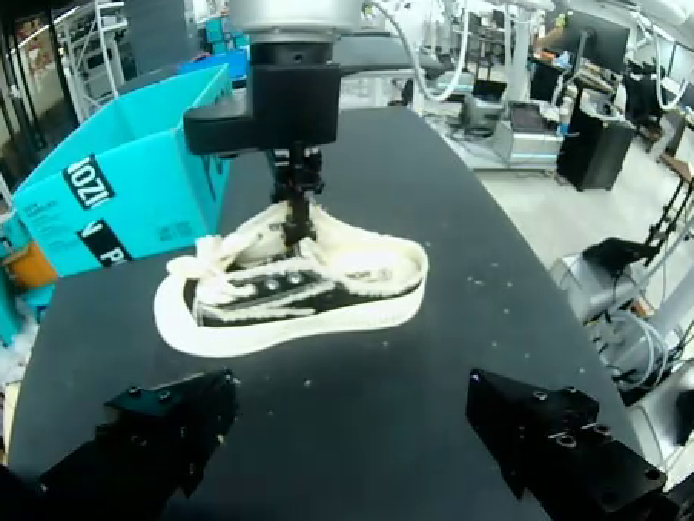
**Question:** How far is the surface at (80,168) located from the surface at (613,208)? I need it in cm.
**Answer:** 254.6 cm

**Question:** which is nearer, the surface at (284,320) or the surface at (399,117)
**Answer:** the surface at (284,320)

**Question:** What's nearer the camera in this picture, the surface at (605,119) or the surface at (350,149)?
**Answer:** the surface at (350,149)

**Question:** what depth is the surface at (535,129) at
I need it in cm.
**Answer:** 167.3 cm

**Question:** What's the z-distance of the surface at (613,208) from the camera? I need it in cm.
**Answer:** 164.8 cm

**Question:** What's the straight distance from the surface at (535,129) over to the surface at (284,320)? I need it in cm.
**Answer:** 206.3 cm

